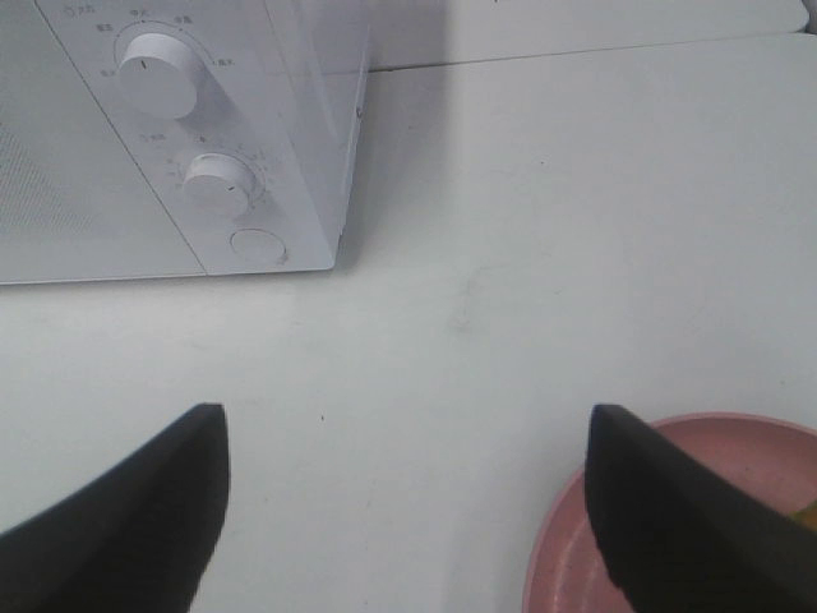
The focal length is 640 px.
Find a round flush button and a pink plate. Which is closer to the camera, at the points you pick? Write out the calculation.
Round flush button: at (257, 245), depth: about 41.6 cm
Pink plate: at (767, 456), depth: about 32.4 cm
Compare the depths: 32.4 < 41.6
Closer to the camera: pink plate
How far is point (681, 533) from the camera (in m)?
0.087
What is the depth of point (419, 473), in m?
0.357
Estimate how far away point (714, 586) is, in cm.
7.8
